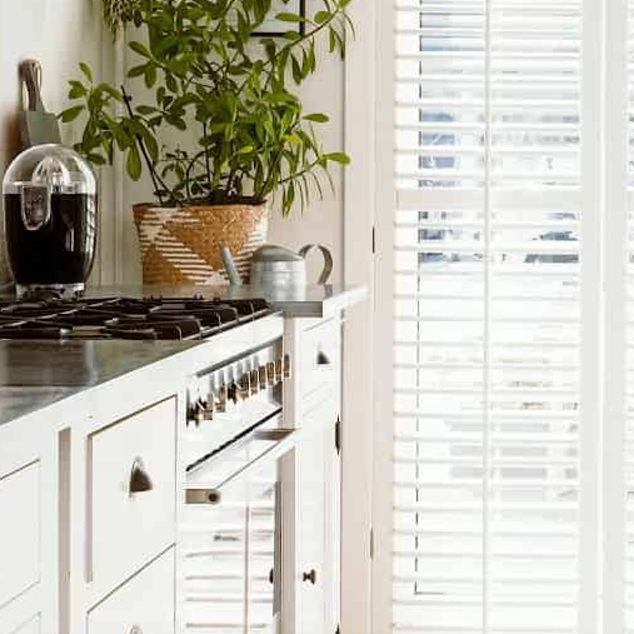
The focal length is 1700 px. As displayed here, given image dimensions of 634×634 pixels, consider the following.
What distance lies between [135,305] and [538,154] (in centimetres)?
154

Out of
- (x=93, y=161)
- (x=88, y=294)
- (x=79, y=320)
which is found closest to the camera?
(x=79, y=320)

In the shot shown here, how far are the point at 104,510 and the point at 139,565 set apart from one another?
0.19 m

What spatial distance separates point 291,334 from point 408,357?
1.03 meters

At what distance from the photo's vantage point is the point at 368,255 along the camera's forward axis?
4.04 m

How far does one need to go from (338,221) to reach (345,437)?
0.51 m

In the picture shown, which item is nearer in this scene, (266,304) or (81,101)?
(266,304)

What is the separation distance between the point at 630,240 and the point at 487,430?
562 millimetres

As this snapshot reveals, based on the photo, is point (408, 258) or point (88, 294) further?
point (408, 258)

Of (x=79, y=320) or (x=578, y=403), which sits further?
(x=578, y=403)

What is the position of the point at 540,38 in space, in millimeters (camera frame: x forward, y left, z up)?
(3959, -527, 657)

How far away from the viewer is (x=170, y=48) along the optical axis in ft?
12.4

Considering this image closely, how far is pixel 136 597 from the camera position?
202 centimetres

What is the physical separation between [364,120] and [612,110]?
23.1 inches

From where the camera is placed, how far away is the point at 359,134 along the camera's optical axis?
13.1ft

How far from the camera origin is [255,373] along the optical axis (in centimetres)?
274

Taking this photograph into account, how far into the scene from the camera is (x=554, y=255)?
4001 millimetres

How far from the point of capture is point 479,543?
4.01 meters

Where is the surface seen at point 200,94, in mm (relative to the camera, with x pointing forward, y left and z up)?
(3755, 257, 493)

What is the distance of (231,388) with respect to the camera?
8.38ft

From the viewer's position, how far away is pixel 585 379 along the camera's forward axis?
400 cm

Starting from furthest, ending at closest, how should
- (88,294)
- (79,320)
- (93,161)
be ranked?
(93,161)
(88,294)
(79,320)

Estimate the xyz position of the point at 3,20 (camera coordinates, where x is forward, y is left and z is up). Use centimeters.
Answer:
(328, 61, 57)
